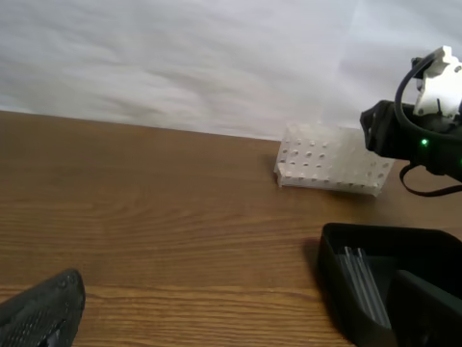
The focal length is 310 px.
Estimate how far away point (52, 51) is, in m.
0.538
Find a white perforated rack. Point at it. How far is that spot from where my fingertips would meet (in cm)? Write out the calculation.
Where the fingertips would meet: pixel (233, 289), depth ≈ 9.6 cm
White perforated rack: pixel (326, 160), depth ≈ 49.1 cm
Forward = object depth - fingertip depth = 49.1 - 9.6 = 39.5 cm
Right of the fingertips ≈ 14.8 cm
Down from the fingertips ≈ -5.7 cm
Distance = √(forward² + right² + down²) = √(39.5² + 14.8² + (-5.7)²) = 42.6 cm
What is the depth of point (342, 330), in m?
0.296
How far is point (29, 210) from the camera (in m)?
0.365
